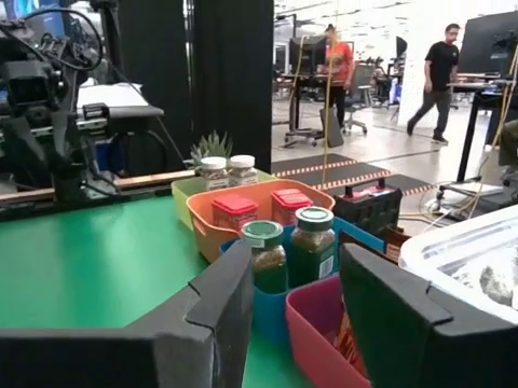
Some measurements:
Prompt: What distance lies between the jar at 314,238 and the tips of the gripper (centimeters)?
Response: 29.0 centimeters

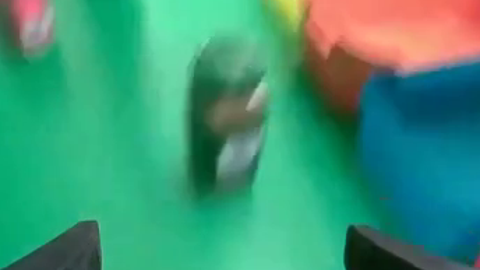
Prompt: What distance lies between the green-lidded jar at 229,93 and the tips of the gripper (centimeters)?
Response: 17.5 centimeters

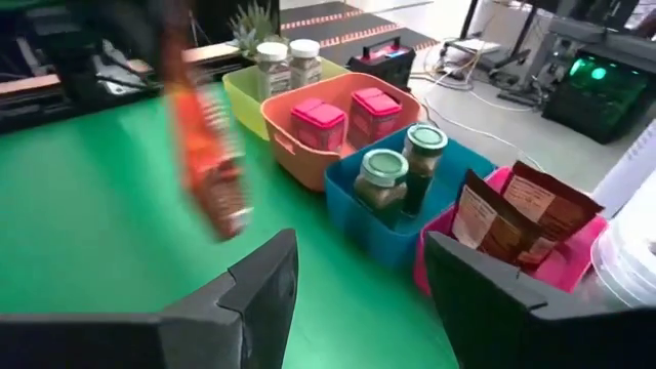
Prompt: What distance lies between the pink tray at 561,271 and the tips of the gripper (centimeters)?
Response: 36.3 centimeters

